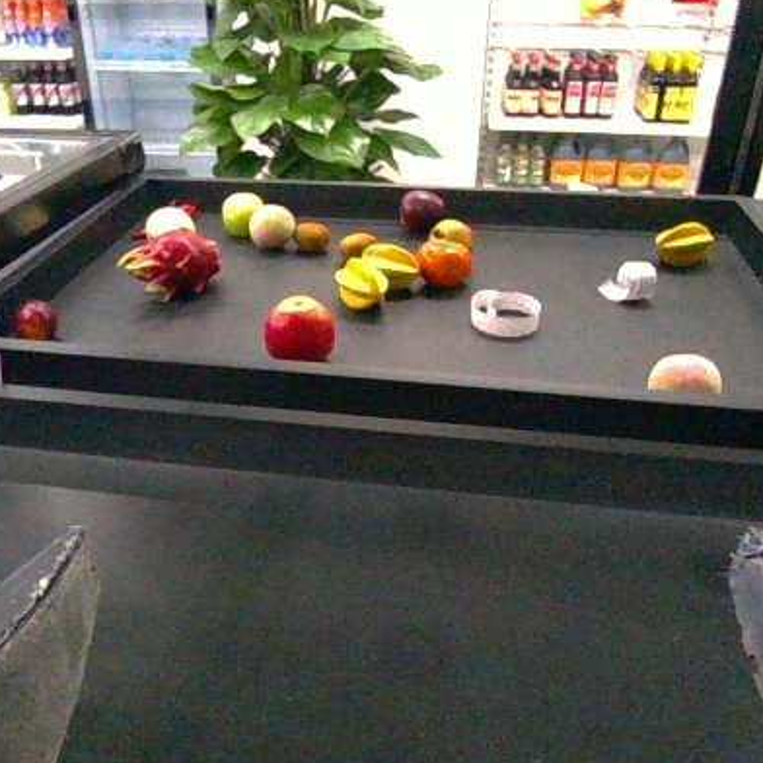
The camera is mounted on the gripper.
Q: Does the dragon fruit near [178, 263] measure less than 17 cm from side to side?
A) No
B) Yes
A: B)
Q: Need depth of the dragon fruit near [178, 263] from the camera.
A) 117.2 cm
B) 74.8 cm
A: A)
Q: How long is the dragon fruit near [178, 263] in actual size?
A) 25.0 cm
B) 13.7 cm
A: B)
